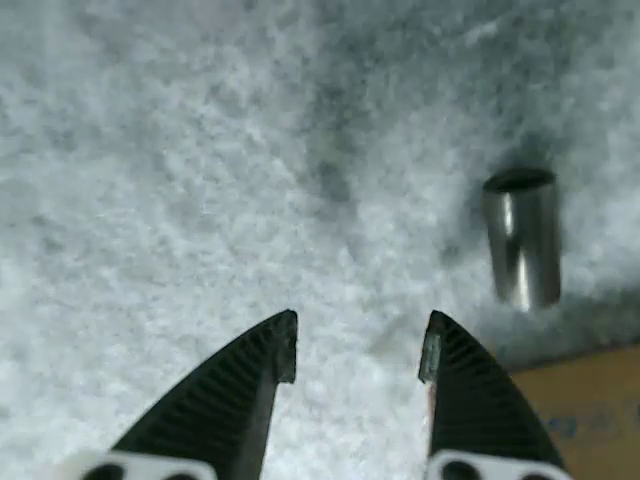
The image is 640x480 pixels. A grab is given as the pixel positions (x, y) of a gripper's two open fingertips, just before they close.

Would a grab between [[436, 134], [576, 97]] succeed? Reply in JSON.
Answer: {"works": false, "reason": "misses"}

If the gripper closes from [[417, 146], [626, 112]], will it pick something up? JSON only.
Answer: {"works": false, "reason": "misses"}

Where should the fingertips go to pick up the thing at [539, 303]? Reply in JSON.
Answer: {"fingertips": [[445, 250], [593, 221]]}

